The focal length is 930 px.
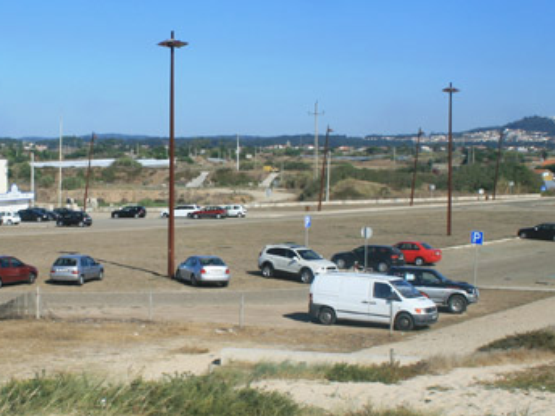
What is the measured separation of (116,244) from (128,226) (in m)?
14.4

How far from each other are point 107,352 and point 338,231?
4285 centimetres

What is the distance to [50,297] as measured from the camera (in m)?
30.0

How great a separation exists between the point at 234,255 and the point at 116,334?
23.0 m

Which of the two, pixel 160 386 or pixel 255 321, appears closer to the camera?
pixel 160 386

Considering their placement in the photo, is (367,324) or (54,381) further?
(367,324)

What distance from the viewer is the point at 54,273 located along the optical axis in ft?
113

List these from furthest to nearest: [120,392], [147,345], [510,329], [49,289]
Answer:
[49,289] > [510,329] > [147,345] > [120,392]

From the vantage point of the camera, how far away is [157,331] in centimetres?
2336

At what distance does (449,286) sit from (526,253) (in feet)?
72.2

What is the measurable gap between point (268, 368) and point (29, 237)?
39.6 meters

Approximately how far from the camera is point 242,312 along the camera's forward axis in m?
27.2

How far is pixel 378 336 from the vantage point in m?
24.1

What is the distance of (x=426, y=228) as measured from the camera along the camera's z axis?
6573 cm

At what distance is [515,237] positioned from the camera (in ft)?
197

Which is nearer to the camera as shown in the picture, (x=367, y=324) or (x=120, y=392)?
(x=120, y=392)

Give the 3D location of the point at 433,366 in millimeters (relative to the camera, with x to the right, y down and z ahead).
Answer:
(3003, 3109, 18613)

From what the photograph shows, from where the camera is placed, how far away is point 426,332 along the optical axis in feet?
81.3

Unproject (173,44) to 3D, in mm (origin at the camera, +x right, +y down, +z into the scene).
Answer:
(-3841, -6020, 34162)

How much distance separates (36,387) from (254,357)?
5.91 meters

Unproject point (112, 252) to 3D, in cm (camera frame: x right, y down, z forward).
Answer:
(-829, 222, 4604)

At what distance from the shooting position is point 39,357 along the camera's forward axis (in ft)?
61.7

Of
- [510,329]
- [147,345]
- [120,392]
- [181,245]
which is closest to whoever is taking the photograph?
[120,392]
